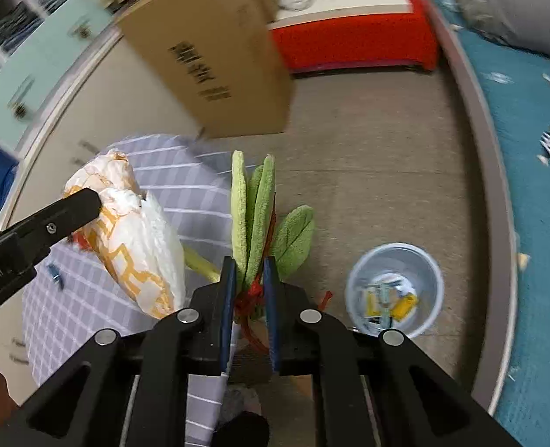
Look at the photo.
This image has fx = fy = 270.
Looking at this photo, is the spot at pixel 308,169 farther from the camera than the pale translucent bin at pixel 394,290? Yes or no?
Yes.
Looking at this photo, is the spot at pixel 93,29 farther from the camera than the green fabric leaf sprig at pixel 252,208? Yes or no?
Yes.
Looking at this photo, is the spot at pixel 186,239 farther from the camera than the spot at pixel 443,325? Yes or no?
No.
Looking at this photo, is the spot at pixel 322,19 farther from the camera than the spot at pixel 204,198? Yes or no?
Yes.
